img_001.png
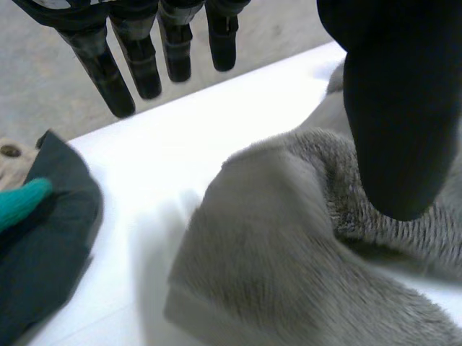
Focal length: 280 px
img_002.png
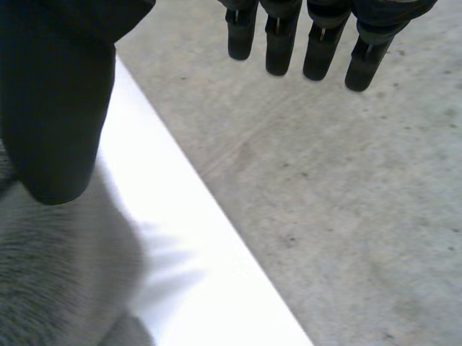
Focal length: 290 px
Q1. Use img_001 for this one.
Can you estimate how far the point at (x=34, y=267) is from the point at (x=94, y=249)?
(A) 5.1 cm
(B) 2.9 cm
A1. (A) 5.1 cm

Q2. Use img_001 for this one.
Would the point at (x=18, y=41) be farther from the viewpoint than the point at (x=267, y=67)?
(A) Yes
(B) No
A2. (B) No

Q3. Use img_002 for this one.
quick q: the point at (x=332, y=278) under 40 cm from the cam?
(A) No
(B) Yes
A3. (A) No

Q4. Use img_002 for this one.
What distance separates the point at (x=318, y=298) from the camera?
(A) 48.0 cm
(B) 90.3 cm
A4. (A) 48.0 cm

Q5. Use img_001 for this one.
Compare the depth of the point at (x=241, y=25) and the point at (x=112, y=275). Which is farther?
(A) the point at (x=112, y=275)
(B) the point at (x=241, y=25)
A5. (B) the point at (x=241, y=25)

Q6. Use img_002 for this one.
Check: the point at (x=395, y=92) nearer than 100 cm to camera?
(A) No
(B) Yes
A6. (B) Yes

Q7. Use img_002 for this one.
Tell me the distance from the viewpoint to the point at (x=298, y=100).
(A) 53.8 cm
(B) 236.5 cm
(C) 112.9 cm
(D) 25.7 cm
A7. (A) 53.8 cm

